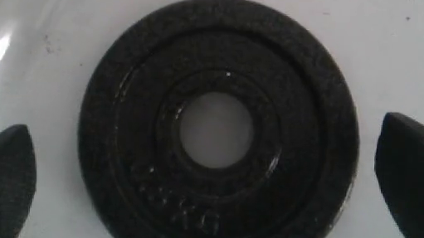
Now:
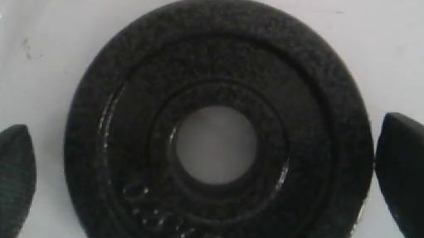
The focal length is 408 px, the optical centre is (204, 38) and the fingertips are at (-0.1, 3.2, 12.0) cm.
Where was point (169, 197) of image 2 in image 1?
[173, 175]
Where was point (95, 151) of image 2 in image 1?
[106, 130]
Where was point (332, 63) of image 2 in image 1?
[319, 54]
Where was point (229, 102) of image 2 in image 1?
[228, 88]
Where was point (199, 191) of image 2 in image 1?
[200, 170]
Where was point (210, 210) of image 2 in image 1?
[210, 187]
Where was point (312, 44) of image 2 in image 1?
[301, 37]
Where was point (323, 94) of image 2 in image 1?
[311, 81]
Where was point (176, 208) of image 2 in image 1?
[179, 186]
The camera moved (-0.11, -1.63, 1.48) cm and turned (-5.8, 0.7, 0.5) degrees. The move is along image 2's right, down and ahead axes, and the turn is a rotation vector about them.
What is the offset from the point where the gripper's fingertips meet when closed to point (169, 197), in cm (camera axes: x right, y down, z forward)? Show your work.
Same point in image 1: (173, 175)
Lens distortion: small
With the camera's turn undone = (173, 175) rotated by (5.8, -0.7, -0.5) degrees = (170, 131)
Parallax in y = 131 - 197 = -66 px
Pixels from centre = 131 - 38 = 93 px
Depth = (focal length × move down - pixels from centre × move ahead) / parallax = (408 × (-1.63) - 93 × 1.48) / (-66) = (-665.04 - 137.64) / (-66) = -802.68 / (-66) = 12.2 cm
Right of the camera = (x - centre x) × depth / focal length = (169 - 204) × 12.2 / 408 = -1.0 cm
Down from the camera = (y - centre y) × depth / focal length = (197 - 38) × 12.2 / 408 = 4.8 cm
Offset = (right, down, depth) - fingertips = (-1.0, 4.8, 12.2) - (-0.1, 3.2, 12.0) = (-0.9, 1.6, 0.2) cm
If I closed now, would that point be between the fingertips? maybe
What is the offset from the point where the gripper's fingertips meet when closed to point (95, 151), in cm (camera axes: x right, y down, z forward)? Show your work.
Same point in image 1: (106, 130)
Lens distortion: small
With the camera's turn undone = (106, 130) rotated by (5.8, -0.7, -0.5) degrees = (103, 88)
Parallax in y = 88 - 151 = -63 px
Pixels from centre = 88 - 38 = 50 px
Depth = (focal length × move down - pixels from centre × move ahead) / parallax = (408 × (-1.63) - 50 × 1.48) / (-63) = (-665.04 - 74) / (-63) = -739.04 / (-63) = 11.7 cm
Right of the camera = (x - centre x) × depth / focal length = (95 - 204) × 11.7 / 408 = -3.1 cm
Down from the camera = (y - centre y) × depth / focal length = (151 - 38) × 11.7 / 408 = 3.2 cm
Offset = (right, down, depth) - fingertips = (-3.1, 3.2, 11.7) - (-0.1, 3.2, 12.0) = (-3.0, 0.0, -0.3) cm
If I closed now, would that point be between the fingertips? maybe
